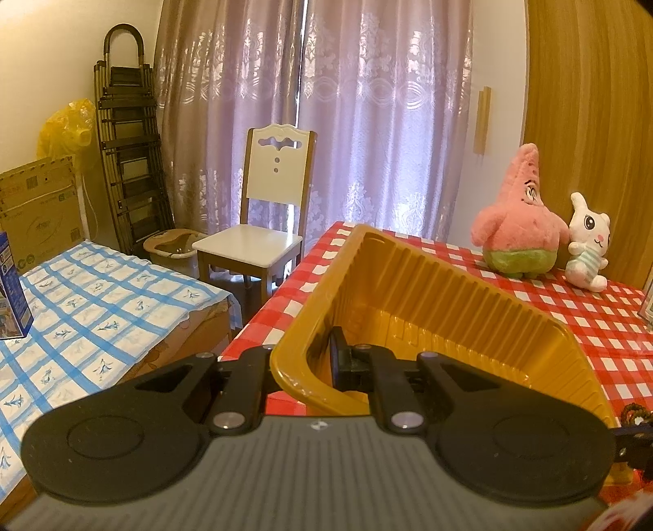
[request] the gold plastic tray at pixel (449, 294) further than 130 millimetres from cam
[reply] yes
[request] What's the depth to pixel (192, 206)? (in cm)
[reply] ~187 centimetres
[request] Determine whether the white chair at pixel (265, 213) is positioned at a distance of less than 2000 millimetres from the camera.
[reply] yes
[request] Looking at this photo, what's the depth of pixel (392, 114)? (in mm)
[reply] ~1320 millimetres
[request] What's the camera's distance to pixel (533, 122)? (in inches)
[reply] ~18 inches
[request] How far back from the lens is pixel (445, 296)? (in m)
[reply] ~0.27 metres
